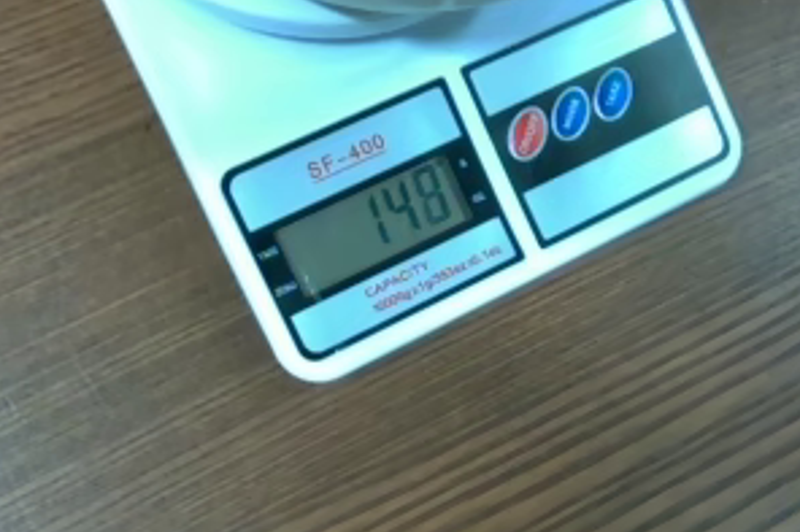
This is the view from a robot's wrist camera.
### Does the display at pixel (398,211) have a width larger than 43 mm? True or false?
False.

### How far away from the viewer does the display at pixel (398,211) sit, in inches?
About 9.5 in.

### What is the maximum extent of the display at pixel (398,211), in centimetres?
About 5.1 cm.

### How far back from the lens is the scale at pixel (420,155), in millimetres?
About 242 mm.

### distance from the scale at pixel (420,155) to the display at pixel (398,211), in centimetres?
About 1.7 cm.

